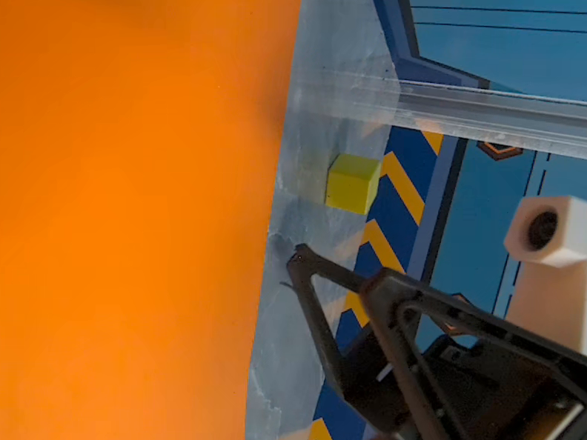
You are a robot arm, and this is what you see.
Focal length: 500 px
3D distance between the spot at pixel (223, 408) and the spot at pixel (462, 38): 15.0 in
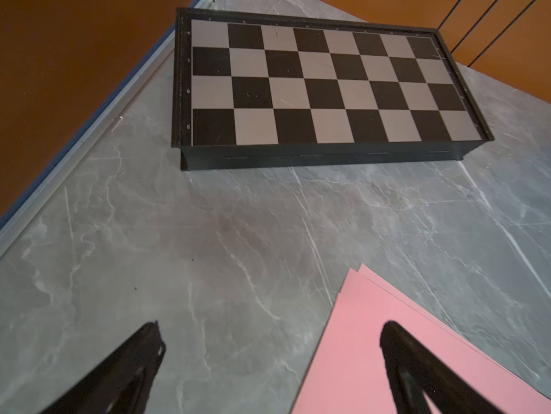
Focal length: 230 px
3D distance between the spot at pixel (312, 203) and the spot at pixel (473, 270): 6.7 in
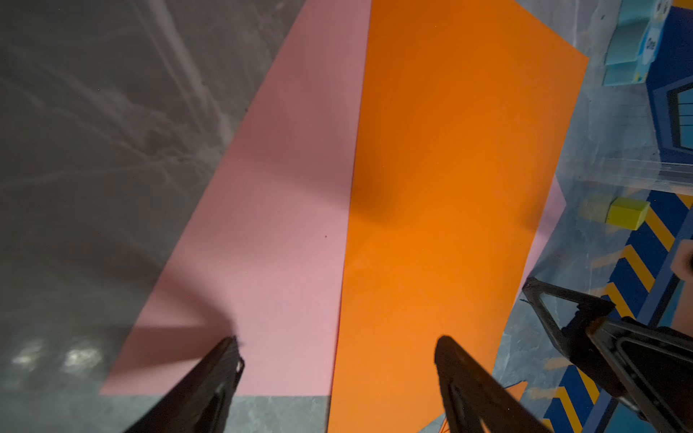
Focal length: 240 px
3D distance between the spot at pixel (610, 101) and the spot at pixel (318, 292): 13.0 in
